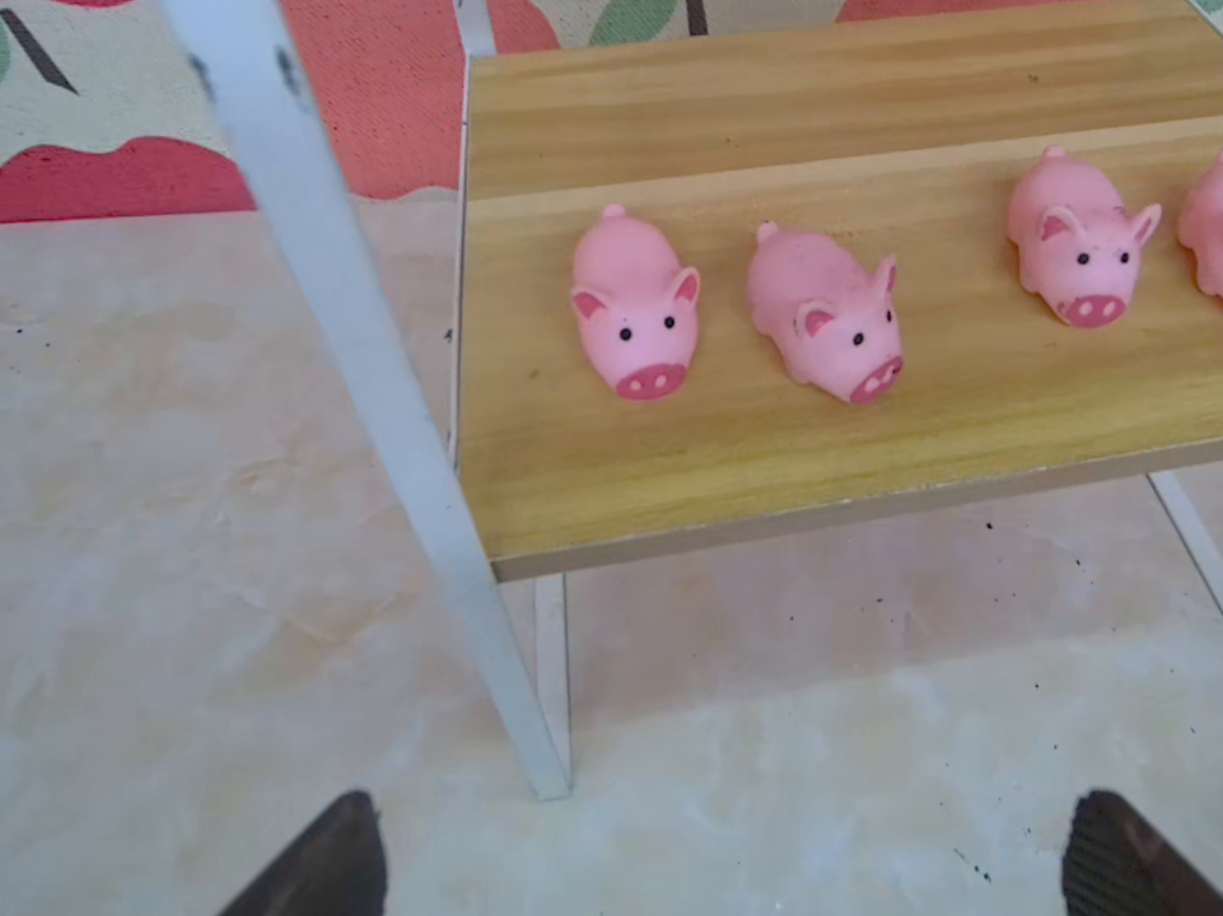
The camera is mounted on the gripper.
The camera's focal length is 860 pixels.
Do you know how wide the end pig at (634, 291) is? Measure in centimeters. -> 3.1 cm
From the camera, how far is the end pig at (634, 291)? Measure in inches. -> 8.4 in
